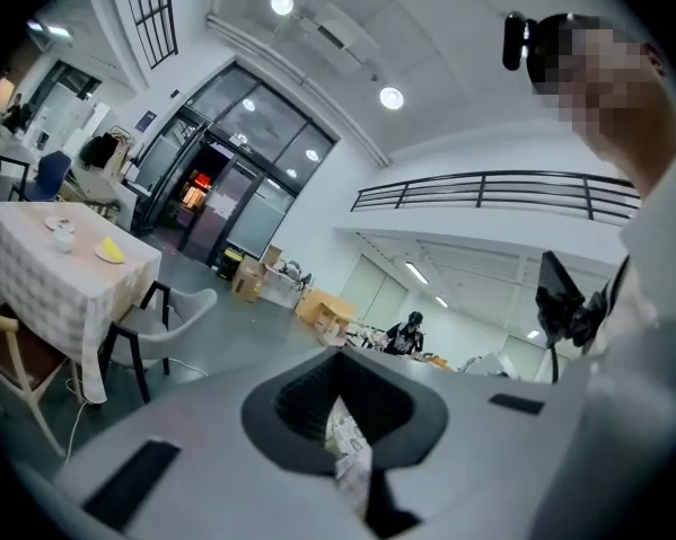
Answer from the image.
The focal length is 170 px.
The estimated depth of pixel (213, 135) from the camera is 2.416 m.
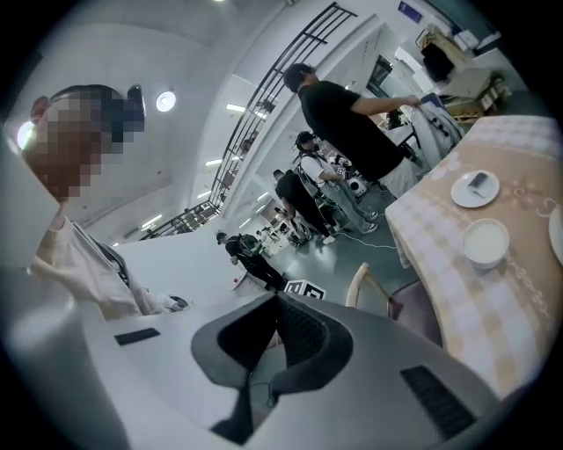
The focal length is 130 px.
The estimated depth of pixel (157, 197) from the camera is 4.231 m.
